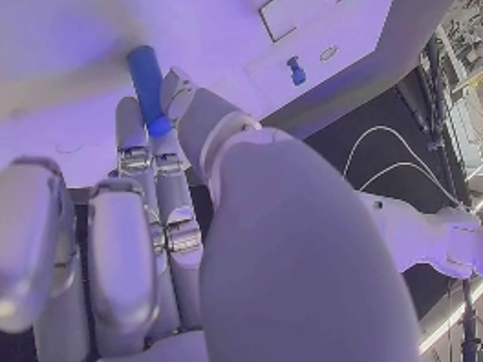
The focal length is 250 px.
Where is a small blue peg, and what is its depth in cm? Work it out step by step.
Position in the image: (145, 90)
Endpoints: (137, 46), (162, 132)
Size in pixels = sqrt((162 - 137)**2 + (132 - 46)**2) = 90 px
Actual size ~ 4.5 cm
Depth = focal length * actual size / size in pixels = 250 * 4.5 / 90 = 12.5 cm
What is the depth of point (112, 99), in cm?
16.9
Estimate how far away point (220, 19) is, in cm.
14.6
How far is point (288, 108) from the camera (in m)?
0.393
